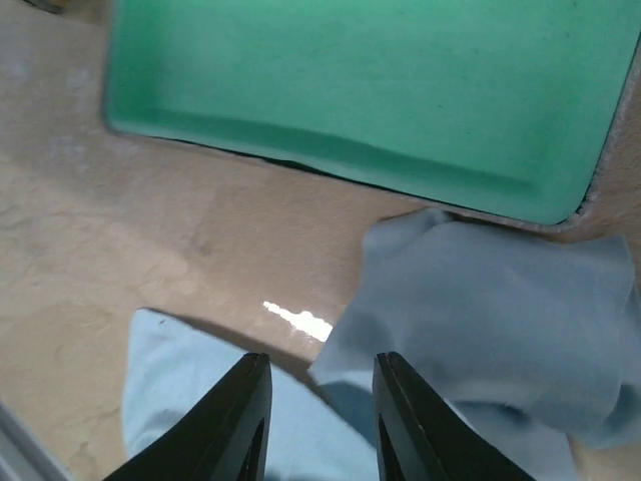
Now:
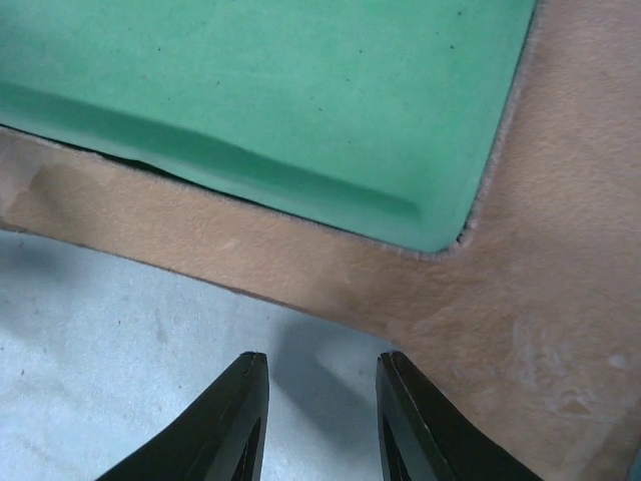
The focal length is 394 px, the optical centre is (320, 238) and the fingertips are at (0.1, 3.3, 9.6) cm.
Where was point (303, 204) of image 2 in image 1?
[429, 189]
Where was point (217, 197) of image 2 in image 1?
[354, 186]
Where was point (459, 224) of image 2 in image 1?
[578, 198]
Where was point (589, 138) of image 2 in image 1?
out of view
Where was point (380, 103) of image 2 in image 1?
[495, 96]
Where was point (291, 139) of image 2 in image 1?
[414, 134]
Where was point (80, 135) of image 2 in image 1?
[246, 145]
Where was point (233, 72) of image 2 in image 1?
[362, 82]
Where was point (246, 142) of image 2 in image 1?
[375, 140]
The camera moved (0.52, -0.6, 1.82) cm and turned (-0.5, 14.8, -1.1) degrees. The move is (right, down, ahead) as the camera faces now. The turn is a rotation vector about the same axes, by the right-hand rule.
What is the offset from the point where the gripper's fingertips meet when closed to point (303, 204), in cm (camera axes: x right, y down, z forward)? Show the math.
Same point in image 1: (429, 189)
Lens distortion: small
Corrected for the turn = (429, 189) rotated by (0.5, -14.8, 1.1) degrees = (326, 188)
Parallax in x = 326 - 303 = 23 px
Pixels from centre = 326 - 320 = 6 px
Depth = (focal length · move right - pixels from centre · move ahead) / parallax = (394 · 0.52 - 6 · 1.82) / 23 = (204.88 - 10.92) / 23 = 193.96 / 23 = 8.4 cm
Right of the camera = (x - centre x) · depth / focal length = (303 - 320) · 8.4 / 394 = -0.4 cm
Down from the camera = (y - centre y) · depth / focal length = (204 - 238) · 8.4 / 394 = -0.7 cm
From the fingertips = (right, down, depth) - fingertips = (-0.4, -0.7, 8.4) - (0.1, 3.3, 9.6) = (-0.5, -4.0, -1.2) cm
Between the fingers? no
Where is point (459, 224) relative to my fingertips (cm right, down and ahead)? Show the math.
Same point in image 1: (578, 198)
Lens distortion: small
Corrected for the turn = (578, 198) rotated by (0.5, -14.8, 1.1) degrees = (452, 203)
Parallax in y = 203 - 224 = -21 px
Pixels from centre = 203 - 238 = -35 px
Depth = (focal length · move down - pixels from centre · move ahead) / parallax = (394 · (-0.6) - (-35) · 1.82) / (-21) = (-236.4 - (-63.7)) / (-21) = -172.7 / (-21) = 8.2 cm
Right of the camera = (x - centre x) · depth / focal length = (459 - 320) · 8.2 / 394 = 2.9 cm
Down from the camera = (y - centre y) · depth / focal length = (224 - 238) · 8.2 / 394 = -0.3 cm
From the fingertips = (right, down, depth) - fingertips = (2.9, -0.3, 8.2) - (0.1, 3.3, 9.6) = (2.8, -3.6, -1.4) cm
Between the fingers? no
